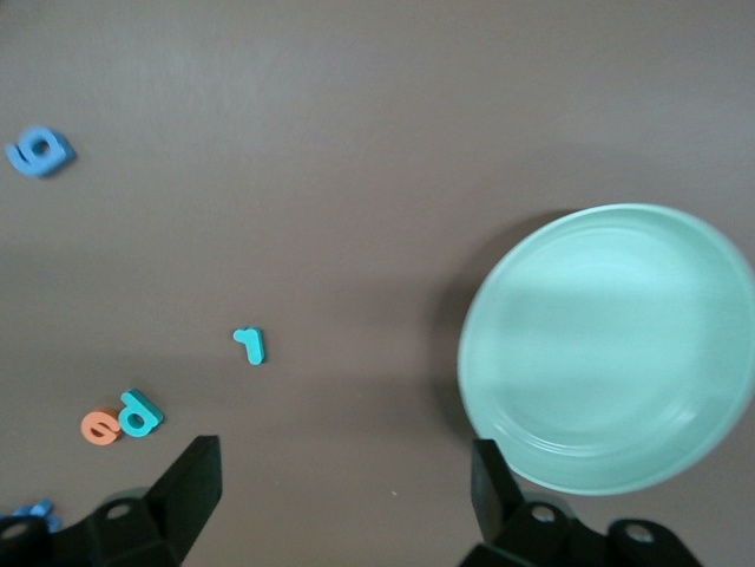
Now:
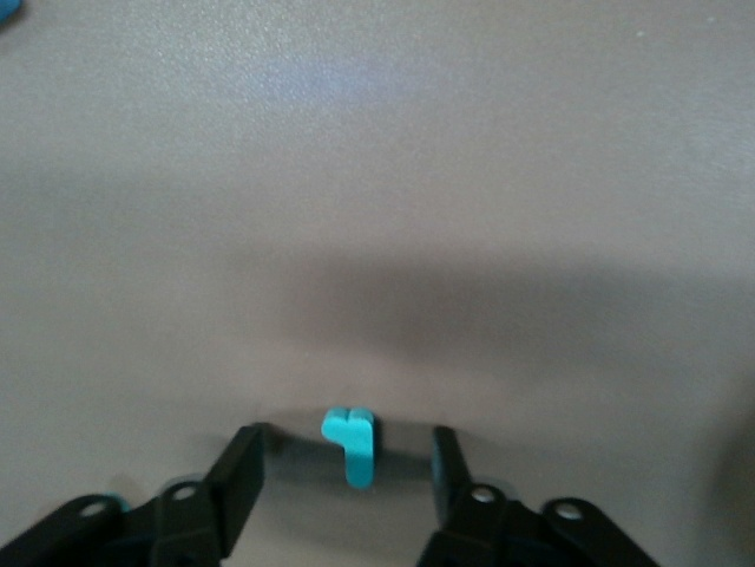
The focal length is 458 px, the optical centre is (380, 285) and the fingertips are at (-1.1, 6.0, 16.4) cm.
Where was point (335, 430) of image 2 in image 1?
[239, 336]
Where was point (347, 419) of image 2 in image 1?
[245, 330]
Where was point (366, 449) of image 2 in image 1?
[256, 342]
